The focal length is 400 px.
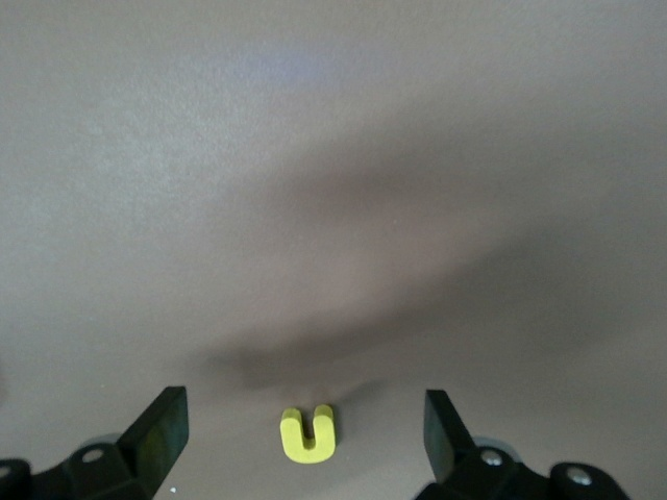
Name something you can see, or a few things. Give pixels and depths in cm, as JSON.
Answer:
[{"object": "brown table", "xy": [334, 188], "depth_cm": 16.0}]

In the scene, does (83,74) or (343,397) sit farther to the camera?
(343,397)

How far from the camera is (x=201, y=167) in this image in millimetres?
159

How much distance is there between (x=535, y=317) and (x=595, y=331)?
0.03 m

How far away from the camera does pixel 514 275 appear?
0.17 m

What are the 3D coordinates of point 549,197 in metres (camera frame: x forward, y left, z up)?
(0.161, -0.086, 0.022)

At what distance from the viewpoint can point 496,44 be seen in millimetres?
148

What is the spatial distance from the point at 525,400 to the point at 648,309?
65mm

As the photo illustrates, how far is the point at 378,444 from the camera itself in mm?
186

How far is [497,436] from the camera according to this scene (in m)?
0.18

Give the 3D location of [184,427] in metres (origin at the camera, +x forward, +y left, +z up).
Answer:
(0.148, 0.056, -0.065)

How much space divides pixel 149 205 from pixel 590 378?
20.4cm

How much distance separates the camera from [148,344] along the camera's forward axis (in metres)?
0.17

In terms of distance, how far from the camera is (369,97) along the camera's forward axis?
0.15 metres

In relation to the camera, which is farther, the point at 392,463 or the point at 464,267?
the point at 392,463

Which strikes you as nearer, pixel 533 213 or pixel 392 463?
pixel 533 213

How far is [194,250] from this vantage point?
166 millimetres
